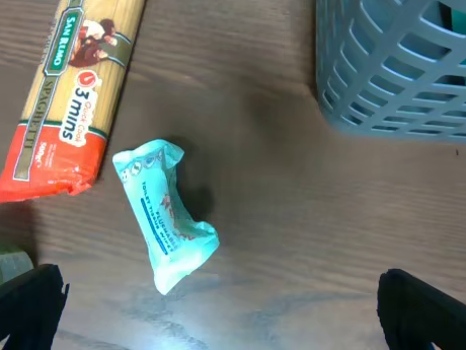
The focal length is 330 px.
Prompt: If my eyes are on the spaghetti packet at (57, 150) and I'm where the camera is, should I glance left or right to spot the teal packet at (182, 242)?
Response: right

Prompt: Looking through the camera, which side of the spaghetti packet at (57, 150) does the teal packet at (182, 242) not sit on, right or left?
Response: left

